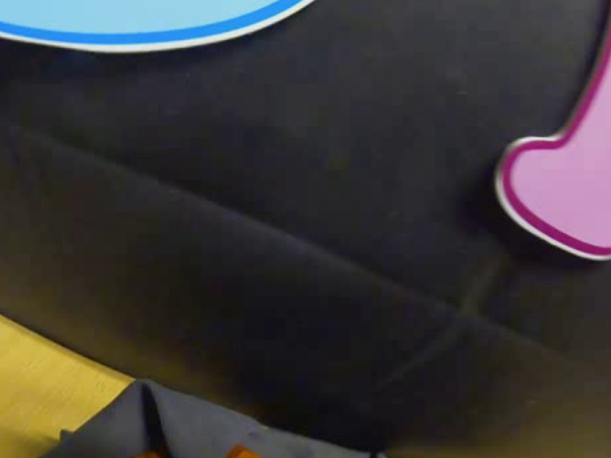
What's the distance between the spot at pixel (522,406) and the spot at pixel (169,288)? In cm, please. 32.1
What's the distance between the spot at pixel (298,63) and the spot at pixel (404,256)? In cm, please. 13.0
What's the distance between the spot at pixel (280,123) and the spot at pixel (83,410)? In cm, please. 32.9
How far is the spot at pixel (522,406) from me, looking through this camera? In cm, please. 31.2
